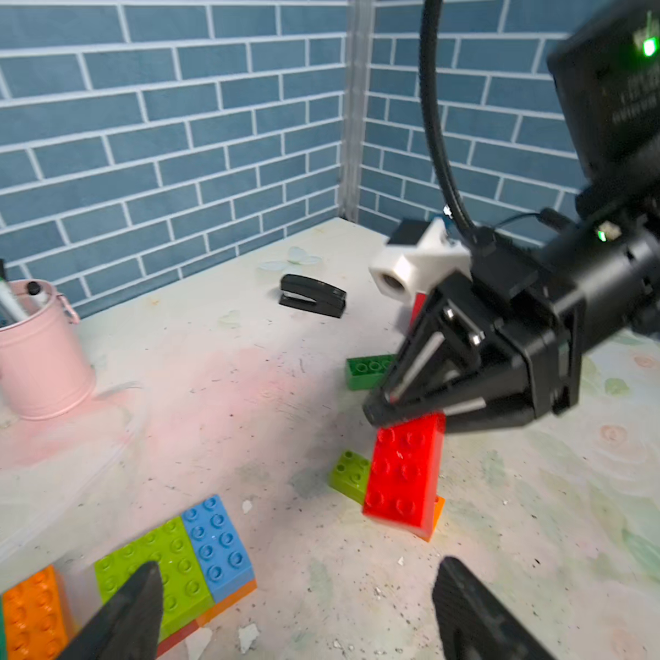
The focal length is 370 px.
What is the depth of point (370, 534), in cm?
31.1
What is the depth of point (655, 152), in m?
0.150
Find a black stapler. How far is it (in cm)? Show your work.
Location: (308, 294)
Opposite edges: (280, 288), (345, 302)
Size in pixels = √((345 − 280)² + (302 − 288)²) = 66 px
Real size ≈ 9.7 cm
Depth = focal length × real size / size in pixels = 370 × 9.7 / 66 = 54.4 cm
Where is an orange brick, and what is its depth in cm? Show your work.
Location: (33, 617)
Opposite edges: (4, 619), (62, 610)
Size in pixels = √((62 − 4)² + (619 − 610)²) = 59 px
Real size ≈ 3.6 cm
Depth = focal length × real size / size in pixels = 370 × 3.6 / 59 = 22.6 cm
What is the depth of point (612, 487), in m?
0.342
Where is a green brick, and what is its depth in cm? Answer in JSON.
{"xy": [367, 369], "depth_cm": 42.5}
